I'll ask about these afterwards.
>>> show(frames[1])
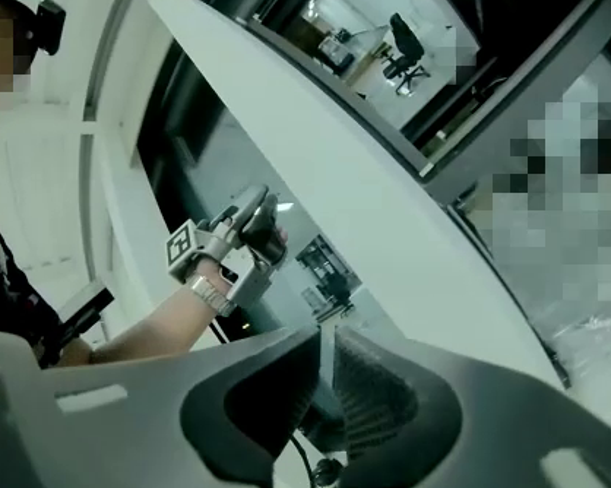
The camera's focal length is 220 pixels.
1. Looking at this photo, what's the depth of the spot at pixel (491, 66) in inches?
About 21.8 inches
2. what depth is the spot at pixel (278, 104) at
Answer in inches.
About 8.2 inches
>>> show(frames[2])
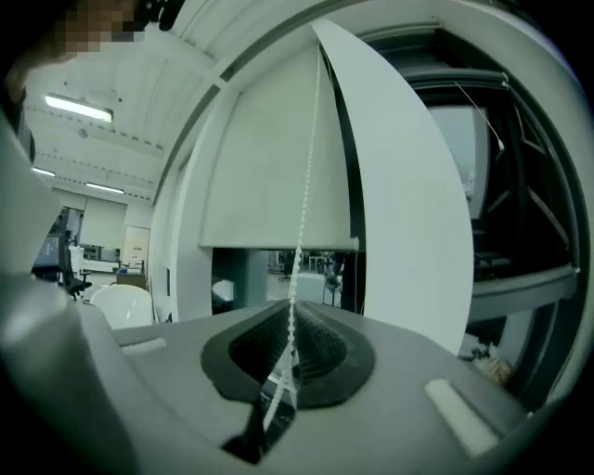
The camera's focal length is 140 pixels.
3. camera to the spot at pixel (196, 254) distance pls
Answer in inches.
About 23.0 inches
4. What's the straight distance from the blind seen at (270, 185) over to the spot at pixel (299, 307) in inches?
About 11.8 inches
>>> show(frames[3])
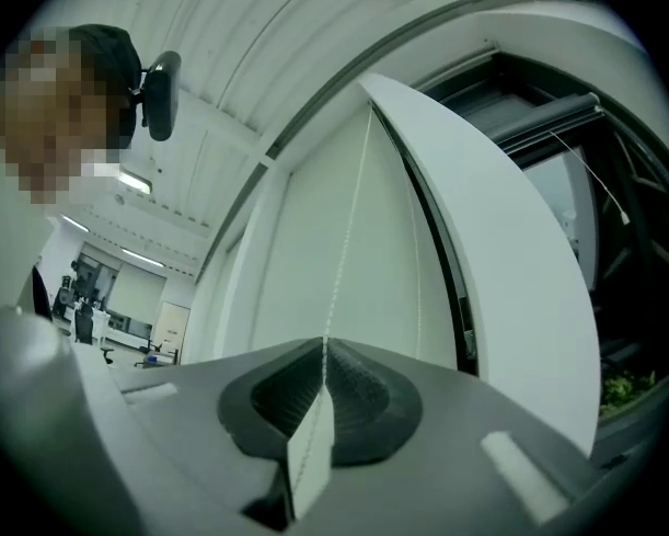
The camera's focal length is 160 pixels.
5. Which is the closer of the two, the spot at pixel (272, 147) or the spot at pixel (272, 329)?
The spot at pixel (272, 329)
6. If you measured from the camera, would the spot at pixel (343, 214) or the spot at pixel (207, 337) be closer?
The spot at pixel (343, 214)
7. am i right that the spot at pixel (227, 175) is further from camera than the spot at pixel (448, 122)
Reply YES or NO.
YES
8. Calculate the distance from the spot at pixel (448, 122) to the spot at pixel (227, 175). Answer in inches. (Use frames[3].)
About 69.9 inches
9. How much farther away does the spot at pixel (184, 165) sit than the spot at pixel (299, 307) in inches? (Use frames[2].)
About 59.5 inches
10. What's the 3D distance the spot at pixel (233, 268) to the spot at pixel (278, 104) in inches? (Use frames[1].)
About 8.1 inches
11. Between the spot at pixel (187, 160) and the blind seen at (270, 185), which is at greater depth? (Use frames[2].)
The spot at pixel (187, 160)
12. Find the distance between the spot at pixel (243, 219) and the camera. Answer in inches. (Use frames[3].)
About 58.8 inches
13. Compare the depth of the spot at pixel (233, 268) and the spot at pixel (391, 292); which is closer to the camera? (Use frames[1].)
The spot at pixel (391, 292)
